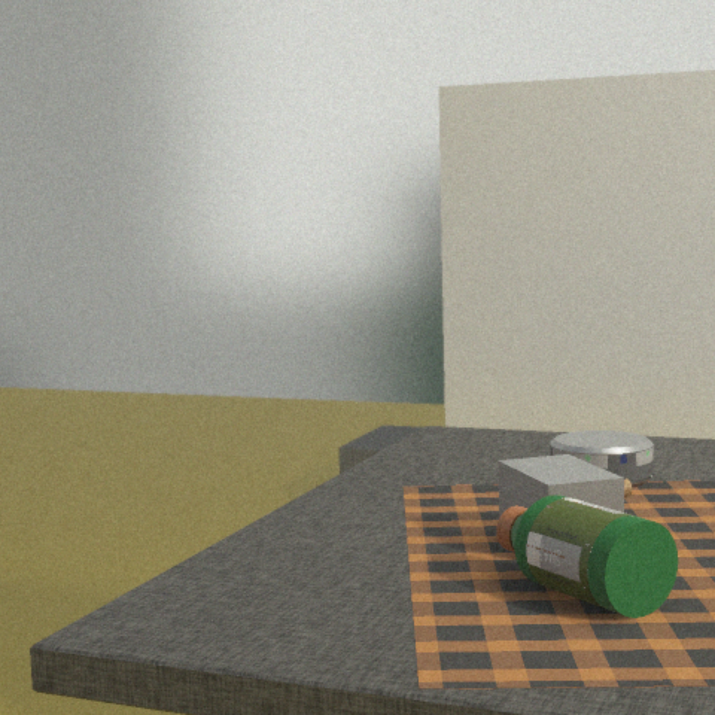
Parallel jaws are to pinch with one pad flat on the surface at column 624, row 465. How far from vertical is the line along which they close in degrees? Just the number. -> 90
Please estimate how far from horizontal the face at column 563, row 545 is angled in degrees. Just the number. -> 69
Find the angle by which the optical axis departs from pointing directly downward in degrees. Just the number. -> 82
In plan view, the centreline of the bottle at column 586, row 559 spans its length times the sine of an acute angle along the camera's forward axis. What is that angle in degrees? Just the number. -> 57
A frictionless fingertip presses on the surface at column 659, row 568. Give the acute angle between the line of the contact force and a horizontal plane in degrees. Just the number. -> 0
